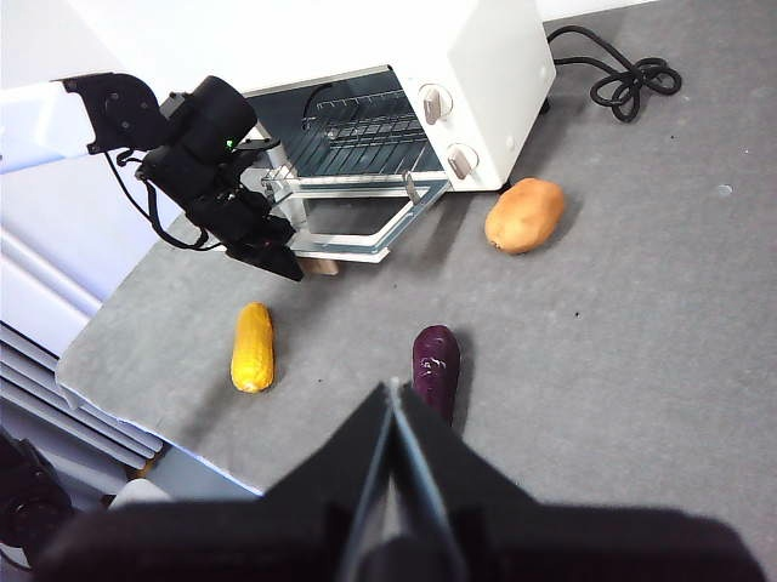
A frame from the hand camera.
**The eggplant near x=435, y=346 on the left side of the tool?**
No.

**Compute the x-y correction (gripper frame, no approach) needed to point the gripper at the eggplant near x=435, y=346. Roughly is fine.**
3 cm to the right, 16 cm down.

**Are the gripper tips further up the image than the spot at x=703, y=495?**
Yes.

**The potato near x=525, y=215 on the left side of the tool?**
No.

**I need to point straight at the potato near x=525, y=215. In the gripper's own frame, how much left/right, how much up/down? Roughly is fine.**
13 cm to the right, 5 cm down.

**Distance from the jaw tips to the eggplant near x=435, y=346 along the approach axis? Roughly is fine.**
33 cm.

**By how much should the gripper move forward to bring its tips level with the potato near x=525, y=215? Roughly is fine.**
41 cm.

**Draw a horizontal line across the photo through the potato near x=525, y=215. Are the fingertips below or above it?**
Below.

